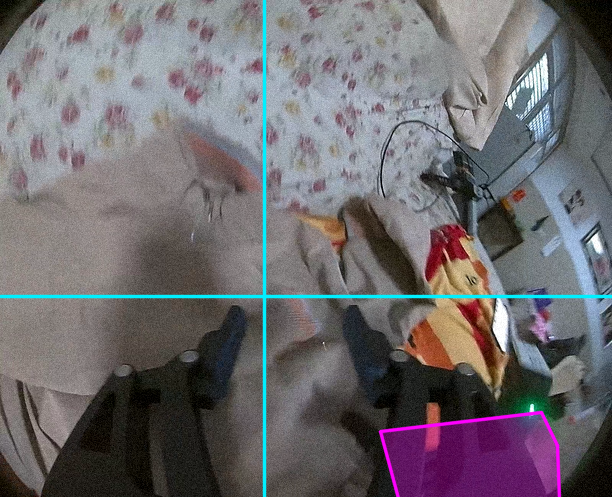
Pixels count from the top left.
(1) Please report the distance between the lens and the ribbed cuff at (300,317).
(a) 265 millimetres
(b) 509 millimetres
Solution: a
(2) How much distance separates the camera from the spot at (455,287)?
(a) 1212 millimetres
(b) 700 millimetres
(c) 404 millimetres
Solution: c
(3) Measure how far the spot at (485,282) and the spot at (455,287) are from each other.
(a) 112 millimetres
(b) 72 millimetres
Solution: a
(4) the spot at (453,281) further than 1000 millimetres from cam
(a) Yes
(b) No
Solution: b
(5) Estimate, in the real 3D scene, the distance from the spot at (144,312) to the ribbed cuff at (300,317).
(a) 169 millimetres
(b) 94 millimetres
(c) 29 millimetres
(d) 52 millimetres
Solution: a
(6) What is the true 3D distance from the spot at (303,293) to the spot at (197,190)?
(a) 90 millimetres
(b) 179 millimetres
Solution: b
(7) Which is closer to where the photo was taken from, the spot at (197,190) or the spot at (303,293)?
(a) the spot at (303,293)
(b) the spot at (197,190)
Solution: b
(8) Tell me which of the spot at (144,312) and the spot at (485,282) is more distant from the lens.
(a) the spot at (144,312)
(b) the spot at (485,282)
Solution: b
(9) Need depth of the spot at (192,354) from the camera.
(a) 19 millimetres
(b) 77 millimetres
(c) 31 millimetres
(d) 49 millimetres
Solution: b
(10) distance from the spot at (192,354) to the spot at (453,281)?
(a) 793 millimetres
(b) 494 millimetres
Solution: b
